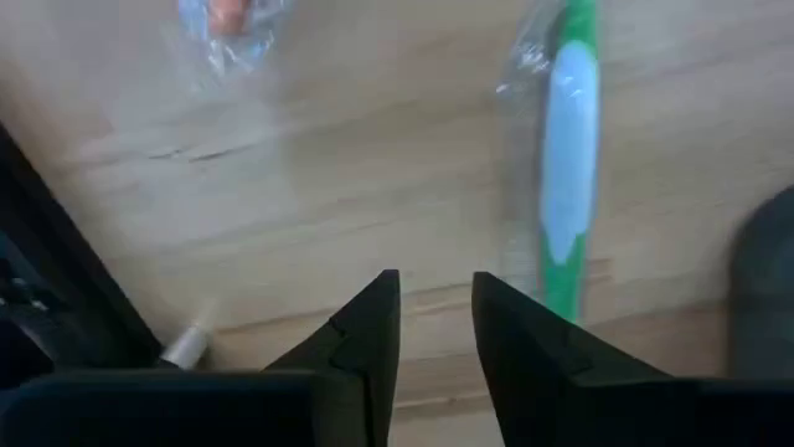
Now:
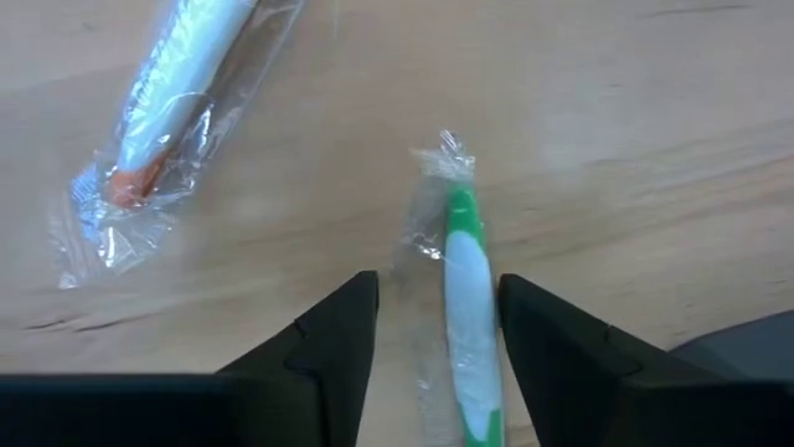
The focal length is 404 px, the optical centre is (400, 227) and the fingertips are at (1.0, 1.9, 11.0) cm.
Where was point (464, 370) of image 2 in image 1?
[555, 198]
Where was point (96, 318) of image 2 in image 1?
[205, 148]
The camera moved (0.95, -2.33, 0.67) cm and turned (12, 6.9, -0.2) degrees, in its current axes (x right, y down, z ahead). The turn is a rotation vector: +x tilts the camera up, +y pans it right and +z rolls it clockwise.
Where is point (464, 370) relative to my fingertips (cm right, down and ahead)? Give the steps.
In image 1: (555, 198)
Lens distortion: small
Without the rotation = (555, 198) rotated by (-12, -6.9, 0.2) degrees = (502, 283)
Parallax in y = 283 - 370 = -87 px
Pixels from centre = 283 - 227 = 56 px
Depth = (focal length × move down - pixels from centre × move ahead) / parallax = (404 × (-2.33) - 56 × 0.67) / (-87) = (-941.32 - 37.52) / (-87) = -978.84 / (-87) = 11.3 cm
Right of the camera = (x - centre x) × depth / focal length = (464 - 400) × 11.3 / 404 = 1.8 cm
Down from the camera = (y - centre y) × depth / focal length = (370 - 227) × 11.3 / 404 = 4.0 cm
Offset = (right, down, depth) - fingertips = (1.8, 4.0, 11.3) - (1.0, 1.9, 11.0) = (0.8, 2.1, 0.3) cm
If I closed now, would that point be between the fingertips? no
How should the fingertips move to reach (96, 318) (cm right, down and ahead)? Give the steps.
In image 1: (205, 148)
Lens distortion: small
Without the rotation = (205, 148) rotated by (-12, -6.9, 0.2) degrees = (146, 230)
Parallax in y = 230 - 318 = -88 px
Pixels from centre = 230 - 227 = 3 px
Depth = (focal length × move down - pixels from centre × move ahead) / parallax = (404 × (-2.33) - 3 × 0.67) / (-88) = (-941.32 - 2.01) / (-88) = -943.33 / (-88) = 10.7 cm
Right of the camera = (x - centre x) × depth / focal length = (96 - 400) × 10.7 / 404 = -8.1 cm
Down from the camera = (y - centre y) × depth / focal length = (318 - 227) × 10.7 / 404 = 2.4 cm
Offset = (right, down, depth) - fingertips = (-8.1, 2.4, 10.7) - (1.0, 1.9, 11.0) = (-9.1, 0.5, -0.3) cm
If I closed now, would that point be between the fingertips? no
